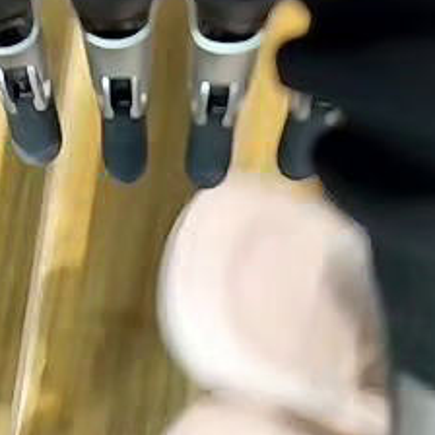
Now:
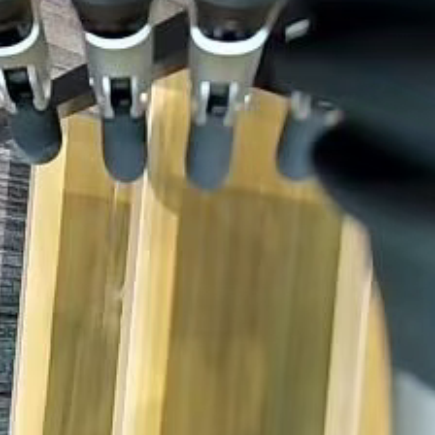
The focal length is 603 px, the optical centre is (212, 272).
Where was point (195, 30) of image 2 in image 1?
on the gripper
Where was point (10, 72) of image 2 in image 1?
on the gripper
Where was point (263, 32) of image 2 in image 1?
on the gripper
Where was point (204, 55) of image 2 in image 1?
on the gripper
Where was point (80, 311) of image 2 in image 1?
hidden
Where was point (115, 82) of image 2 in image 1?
on the gripper
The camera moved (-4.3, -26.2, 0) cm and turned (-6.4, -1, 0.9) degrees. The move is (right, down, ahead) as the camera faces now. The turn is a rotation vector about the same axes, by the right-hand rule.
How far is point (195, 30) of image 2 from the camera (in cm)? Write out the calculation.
In image 1: it moves with the camera, so can't triangulate
Depth ≈ 13.1 cm
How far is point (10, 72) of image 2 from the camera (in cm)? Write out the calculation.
In image 1: it moves with the camera, so can't triangulate
Depth ≈ 14.2 cm
